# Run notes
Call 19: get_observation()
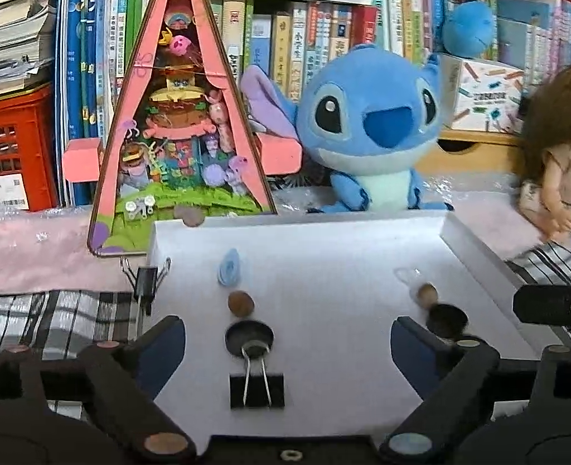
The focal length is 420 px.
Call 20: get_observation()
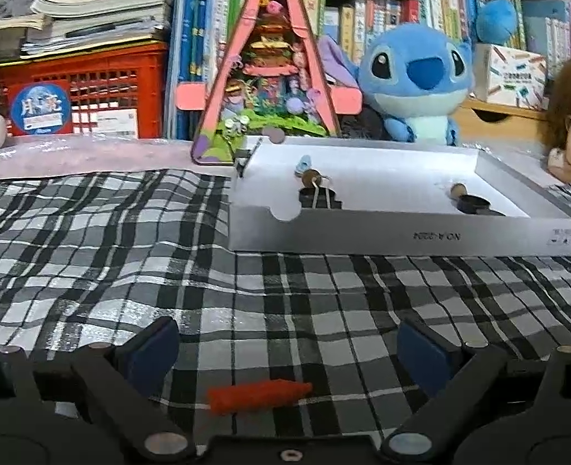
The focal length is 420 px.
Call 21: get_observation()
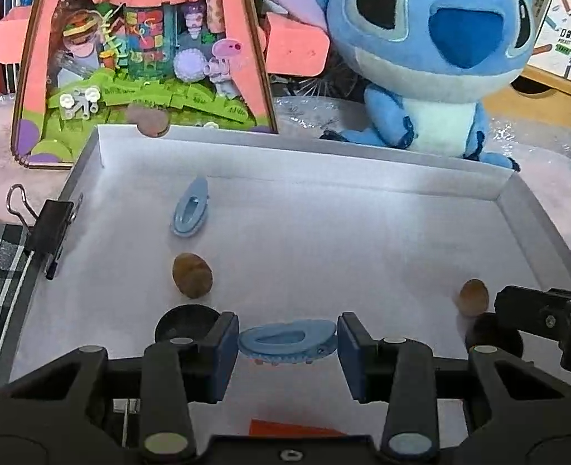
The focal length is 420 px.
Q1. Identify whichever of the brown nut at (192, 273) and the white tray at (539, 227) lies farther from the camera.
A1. Between the brown nut at (192, 273) and the white tray at (539, 227), the more distant from the lens is the white tray.

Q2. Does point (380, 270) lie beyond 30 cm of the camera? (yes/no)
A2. No.

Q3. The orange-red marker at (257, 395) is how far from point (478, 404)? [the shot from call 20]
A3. The orange-red marker at (257, 395) lies at a distance from point (478, 404) of about 12.0 cm.

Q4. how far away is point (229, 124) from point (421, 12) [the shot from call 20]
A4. Measured in 3D, the distance from point (421, 12) to point (229, 124) is 35.7 cm.

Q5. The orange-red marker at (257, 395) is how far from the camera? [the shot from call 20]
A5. The estimated depth of the orange-red marker at (257, 395) from the camera is 17.2 cm.

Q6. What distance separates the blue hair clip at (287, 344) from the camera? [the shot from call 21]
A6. The blue hair clip at (287, 344) is at a depth of 14.2 cm.

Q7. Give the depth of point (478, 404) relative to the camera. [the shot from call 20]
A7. The distance from the camera to point (478, 404) comes out to 7.0 cm.

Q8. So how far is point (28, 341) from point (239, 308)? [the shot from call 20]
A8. Point (239, 308) lies at a distance from point (28, 341) of about 11.8 cm.

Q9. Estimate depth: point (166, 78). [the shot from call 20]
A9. The camera depth at point (166, 78) is 53.7 cm.

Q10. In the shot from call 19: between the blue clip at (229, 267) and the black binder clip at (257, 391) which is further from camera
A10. Of the blue clip at (229, 267) and the black binder clip at (257, 391), the camera is farther from the blue clip.

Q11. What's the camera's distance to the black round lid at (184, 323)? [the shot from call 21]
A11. From where the picture was taken, the black round lid at (184, 323) is about 17.6 cm away.

